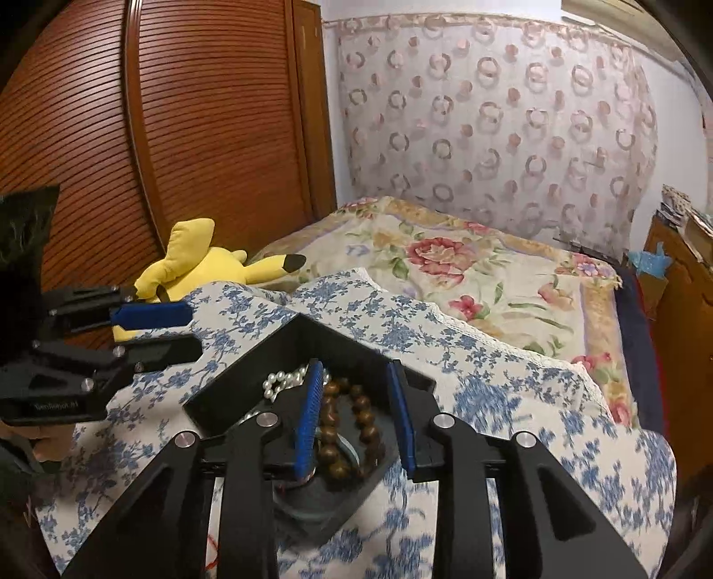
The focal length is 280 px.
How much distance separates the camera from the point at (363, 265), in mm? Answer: 921 millimeters.
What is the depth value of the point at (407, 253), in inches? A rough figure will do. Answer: 39 inches.
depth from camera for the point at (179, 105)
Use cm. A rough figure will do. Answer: 56 centimeters.
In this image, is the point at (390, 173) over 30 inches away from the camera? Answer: Yep.
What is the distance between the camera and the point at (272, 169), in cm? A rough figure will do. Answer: 101 centimeters.
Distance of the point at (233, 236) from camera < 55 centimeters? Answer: Nope.
